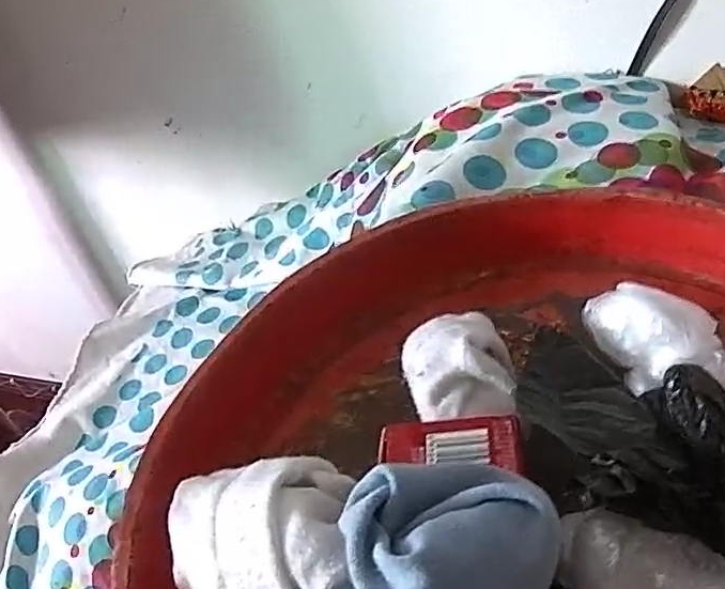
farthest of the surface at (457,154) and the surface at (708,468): the surface at (457,154)
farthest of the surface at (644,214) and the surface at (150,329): the surface at (150,329)
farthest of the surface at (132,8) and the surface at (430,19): the surface at (132,8)
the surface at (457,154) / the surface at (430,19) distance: 6.6 inches
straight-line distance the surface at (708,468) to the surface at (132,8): 24.3 inches
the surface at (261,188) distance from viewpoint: 26.4 inches
